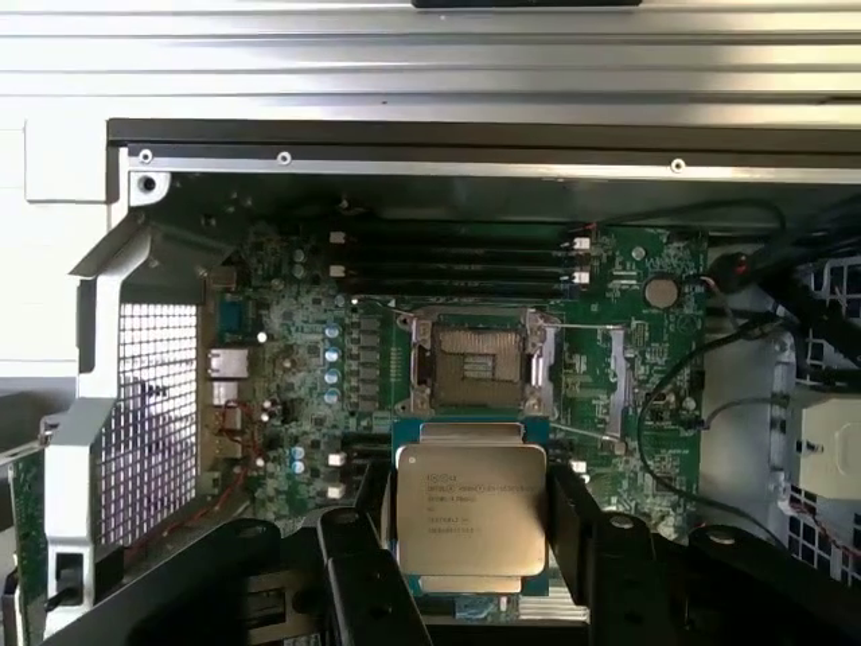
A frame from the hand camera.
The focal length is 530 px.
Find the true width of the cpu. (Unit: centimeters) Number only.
3.7
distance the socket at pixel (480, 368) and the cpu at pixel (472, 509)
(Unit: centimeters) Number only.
20.5
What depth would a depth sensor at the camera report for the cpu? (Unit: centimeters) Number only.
13.0
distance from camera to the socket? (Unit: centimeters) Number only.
33.3
